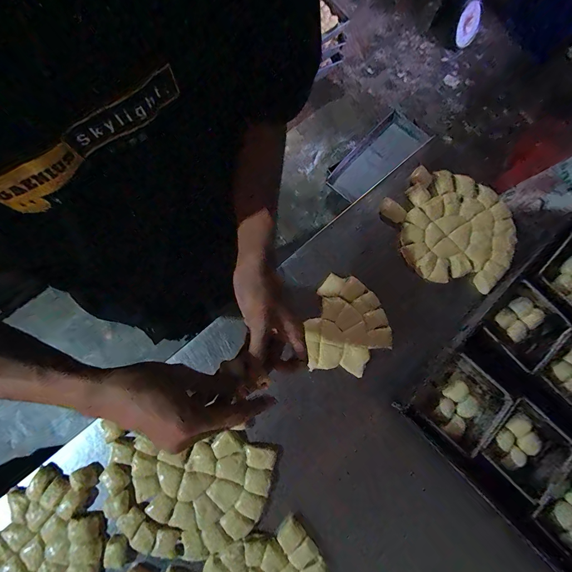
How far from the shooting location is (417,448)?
507 millimetres

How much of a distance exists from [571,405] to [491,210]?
0.332m

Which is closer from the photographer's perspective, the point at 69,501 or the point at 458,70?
the point at 69,501

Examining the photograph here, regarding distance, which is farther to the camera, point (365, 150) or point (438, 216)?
point (365, 150)

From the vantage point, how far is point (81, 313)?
436mm

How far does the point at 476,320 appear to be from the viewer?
1.662 ft

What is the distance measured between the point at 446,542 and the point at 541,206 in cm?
99.9

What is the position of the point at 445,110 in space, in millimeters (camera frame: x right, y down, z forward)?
(814, -893, 1576)

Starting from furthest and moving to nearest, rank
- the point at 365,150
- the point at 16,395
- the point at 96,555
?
1. the point at 365,150
2. the point at 96,555
3. the point at 16,395

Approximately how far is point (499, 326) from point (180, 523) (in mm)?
586

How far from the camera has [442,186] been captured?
556 millimetres

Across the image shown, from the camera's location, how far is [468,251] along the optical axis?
1.759ft

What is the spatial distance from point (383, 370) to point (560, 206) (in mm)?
870

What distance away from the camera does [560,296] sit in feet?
1.632

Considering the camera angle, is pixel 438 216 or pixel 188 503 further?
pixel 438 216

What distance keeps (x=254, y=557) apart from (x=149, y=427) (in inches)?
13.14

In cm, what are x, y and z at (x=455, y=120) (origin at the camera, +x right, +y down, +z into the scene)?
(87.7, -85.4, 159.9)

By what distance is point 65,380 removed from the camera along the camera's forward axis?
28.4 centimetres

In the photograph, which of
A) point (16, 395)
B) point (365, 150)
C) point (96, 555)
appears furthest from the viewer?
point (365, 150)

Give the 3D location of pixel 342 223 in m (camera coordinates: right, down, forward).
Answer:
(0.107, -0.119, 0.590)

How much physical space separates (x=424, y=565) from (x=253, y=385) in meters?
0.427

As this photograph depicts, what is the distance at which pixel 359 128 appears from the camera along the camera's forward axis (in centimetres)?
152.3

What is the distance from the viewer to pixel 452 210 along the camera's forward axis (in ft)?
1.806
